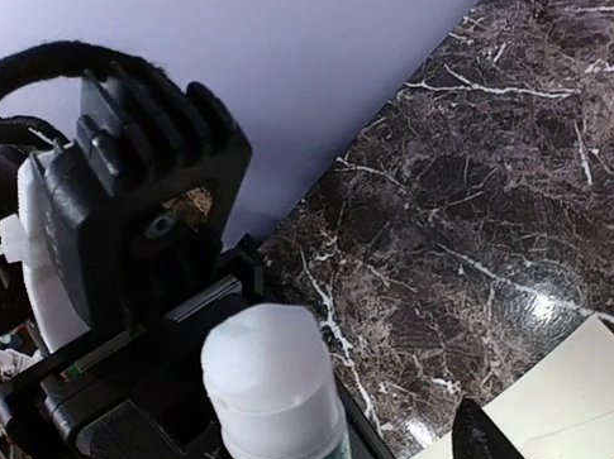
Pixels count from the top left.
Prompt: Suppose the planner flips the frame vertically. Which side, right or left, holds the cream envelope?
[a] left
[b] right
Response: [b] right

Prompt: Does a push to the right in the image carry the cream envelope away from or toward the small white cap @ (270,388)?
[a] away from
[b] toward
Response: [a] away from

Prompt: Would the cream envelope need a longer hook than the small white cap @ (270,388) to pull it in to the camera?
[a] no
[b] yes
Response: [b] yes

